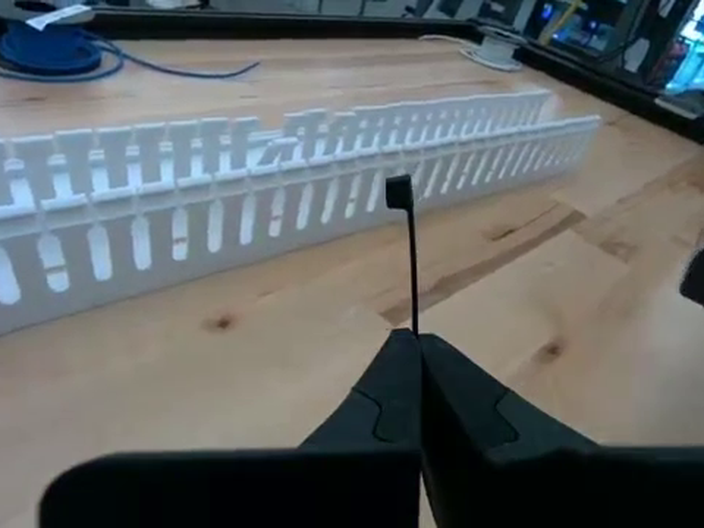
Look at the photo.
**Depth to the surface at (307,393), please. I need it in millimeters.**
The camera is 173 millimeters from the surface at (307,393).

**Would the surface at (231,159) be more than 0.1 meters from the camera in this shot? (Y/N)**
Y

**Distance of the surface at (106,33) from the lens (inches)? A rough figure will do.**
About 16 inches from the camera.

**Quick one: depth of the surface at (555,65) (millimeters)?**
Estimated at 620 millimeters.

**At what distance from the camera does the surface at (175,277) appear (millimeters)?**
Maybe 202 millimeters.

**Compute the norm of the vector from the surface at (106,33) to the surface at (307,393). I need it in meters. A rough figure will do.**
roughly 0.39 meters

